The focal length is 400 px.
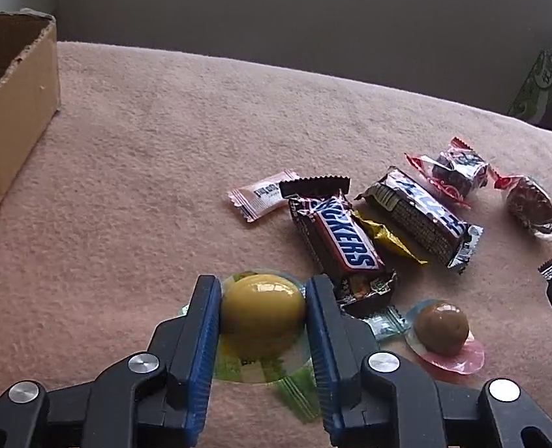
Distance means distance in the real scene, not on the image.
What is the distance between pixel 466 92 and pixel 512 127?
0.575 metres

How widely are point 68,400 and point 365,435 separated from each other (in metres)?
0.059

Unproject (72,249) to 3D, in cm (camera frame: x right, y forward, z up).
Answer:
(-9.6, 17.3, -1.4)

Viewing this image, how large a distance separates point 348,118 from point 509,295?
178mm

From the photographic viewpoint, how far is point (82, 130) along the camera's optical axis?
0.226 m

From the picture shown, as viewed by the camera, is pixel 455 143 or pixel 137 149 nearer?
pixel 137 149

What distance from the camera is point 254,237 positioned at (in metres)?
0.206

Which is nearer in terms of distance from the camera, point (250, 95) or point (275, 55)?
point (250, 95)

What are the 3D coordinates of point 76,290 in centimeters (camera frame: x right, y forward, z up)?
(-8.7, 16.0, -3.1)

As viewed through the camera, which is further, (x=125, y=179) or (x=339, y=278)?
(x=125, y=179)

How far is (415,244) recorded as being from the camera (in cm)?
22.9

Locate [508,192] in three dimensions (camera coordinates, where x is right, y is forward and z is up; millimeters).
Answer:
(178, 270, 20)

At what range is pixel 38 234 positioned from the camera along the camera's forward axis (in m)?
0.172

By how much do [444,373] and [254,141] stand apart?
0.589ft

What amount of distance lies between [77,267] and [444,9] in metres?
0.830

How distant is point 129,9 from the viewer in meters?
0.640

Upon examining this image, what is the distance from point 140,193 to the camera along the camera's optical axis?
0.675 ft

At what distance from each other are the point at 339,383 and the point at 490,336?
0.528 feet

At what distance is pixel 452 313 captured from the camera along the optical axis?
0.582ft

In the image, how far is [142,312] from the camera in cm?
16.3

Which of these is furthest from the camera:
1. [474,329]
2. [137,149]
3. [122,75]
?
[122,75]

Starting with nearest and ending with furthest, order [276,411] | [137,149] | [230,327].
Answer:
[230,327] < [276,411] < [137,149]

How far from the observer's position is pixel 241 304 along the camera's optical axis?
10.8 centimetres
